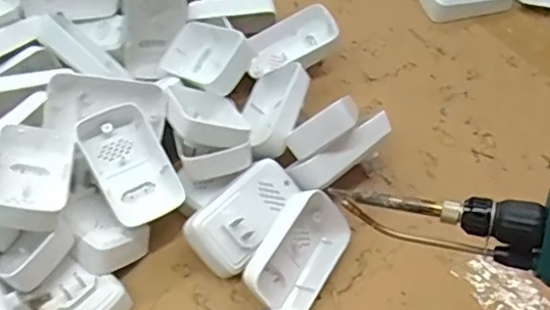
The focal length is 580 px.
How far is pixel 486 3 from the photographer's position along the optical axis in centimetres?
62.6

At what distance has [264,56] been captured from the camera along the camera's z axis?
603mm

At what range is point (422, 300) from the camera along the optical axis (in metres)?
0.444

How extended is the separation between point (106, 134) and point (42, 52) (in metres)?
0.154

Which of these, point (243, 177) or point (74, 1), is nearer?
point (243, 177)

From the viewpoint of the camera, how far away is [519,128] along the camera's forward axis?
54.2cm

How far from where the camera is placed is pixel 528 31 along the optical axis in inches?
24.30

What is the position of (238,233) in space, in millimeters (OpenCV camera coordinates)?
(-27, 59, 439)

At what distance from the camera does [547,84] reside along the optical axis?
573mm

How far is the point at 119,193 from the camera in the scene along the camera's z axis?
1.530 ft

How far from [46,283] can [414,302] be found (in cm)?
27.7

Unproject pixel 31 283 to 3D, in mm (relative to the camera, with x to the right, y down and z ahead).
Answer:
(-176, 93, 415)

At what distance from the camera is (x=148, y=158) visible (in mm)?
482

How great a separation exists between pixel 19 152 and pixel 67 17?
0.218m

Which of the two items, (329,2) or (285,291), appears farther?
(329,2)

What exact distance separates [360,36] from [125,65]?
0.249m

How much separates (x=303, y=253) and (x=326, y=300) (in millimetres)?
40

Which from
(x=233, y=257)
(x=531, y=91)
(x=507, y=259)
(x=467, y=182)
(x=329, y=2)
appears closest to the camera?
(x=507, y=259)

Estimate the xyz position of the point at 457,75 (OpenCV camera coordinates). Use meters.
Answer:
(0.180, -0.079, 0.582)

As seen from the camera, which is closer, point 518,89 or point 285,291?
point 285,291

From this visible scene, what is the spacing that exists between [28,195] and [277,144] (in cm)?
20.1

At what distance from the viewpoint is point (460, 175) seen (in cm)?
51.2

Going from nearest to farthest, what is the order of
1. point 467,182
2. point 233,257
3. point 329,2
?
point 233,257 → point 467,182 → point 329,2
